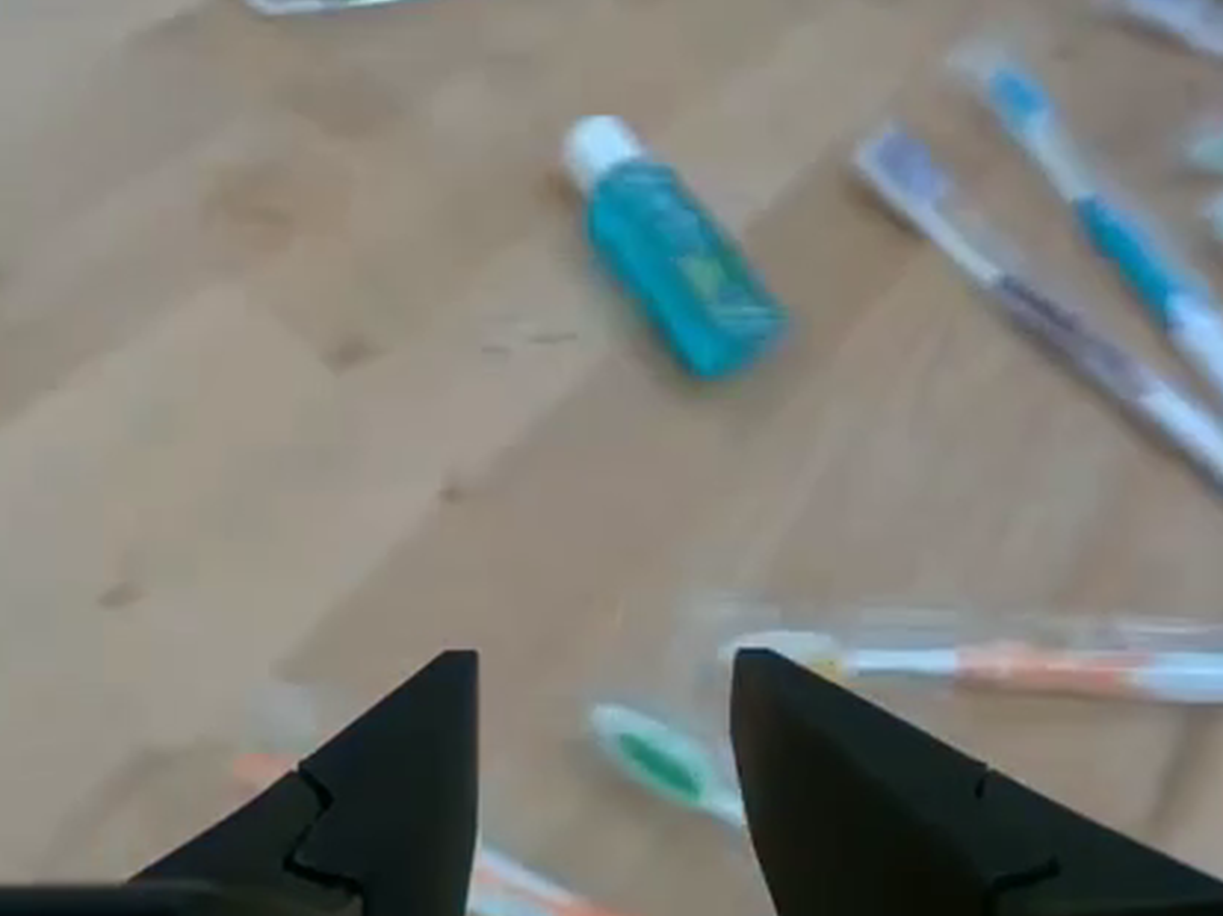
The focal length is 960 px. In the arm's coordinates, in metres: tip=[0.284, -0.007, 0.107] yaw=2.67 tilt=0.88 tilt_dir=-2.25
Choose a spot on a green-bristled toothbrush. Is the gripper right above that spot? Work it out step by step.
Green-bristled toothbrush: pixel (666, 760)
Going straight down, the gripper lands at: (435, 853)
Offset right in the image ~ 0.053 m
Offset up in the image ~ 0.021 m
Image right, in the arm's axes = (cos(yaw), sin(yaw)) = (cos(2.67), sin(2.67)) = (-0.891, 0.454)
Image up, in the arm's axes = (-sin(yaw), cos(yaw)) = (-0.454, -0.891)
Move = offset right * image right + offset up * image up = 0.053 * (-0.891, 0.454) + 0.021 * (-0.454, -0.891) = (-0.057, 0.005) m
New position = tip + move = (0.284, -0.007) + (-0.057, 0.005) = (0.227, -0.002) m
Length of the move = sqrt((-0.057)**2 + 0.005**2) = 0.057 m
Lined up (within 0.02 m)? 0.057 >= 0.02, so no
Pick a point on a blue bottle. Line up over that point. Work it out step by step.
Blue bottle: pixel (666, 249)
Going straight down, the gripper lands at: (435, 853)
Offset right in the image ~ 0.059 m
Offset up in the image ~ 0.167 m
Image right, in the arm's axes = (cos(yaw), sin(yaw)) = (cos(2.67), sin(2.67)) = (-0.891, 0.454)
Image up, in the arm's axes = (-sin(yaw), cos(yaw)) = (-0.454, -0.891)
Move = offset right * image right + offset up * image up = 0.059 * (-0.891, 0.454) + 0.167 * (-0.454, -0.891) = (-0.128, -0.122) m
New position = tip + move = (0.284, -0.007) + (-0.128, -0.122) = (0.156, -0.129) m
Length of the move = sqrt((-0.128)**2 + (-0.122)**2) = 0.177 m
Already lined up (within 0.02 m)? 0.177 >= 0.02, so no
